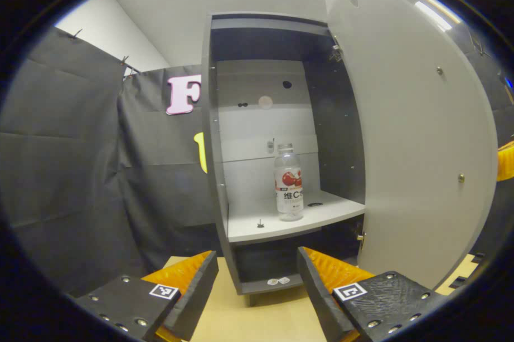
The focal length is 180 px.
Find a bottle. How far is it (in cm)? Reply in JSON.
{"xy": [289, 174], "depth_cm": 40.7}
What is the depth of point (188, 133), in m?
1.104
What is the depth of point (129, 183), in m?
0.872
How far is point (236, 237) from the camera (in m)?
0.361
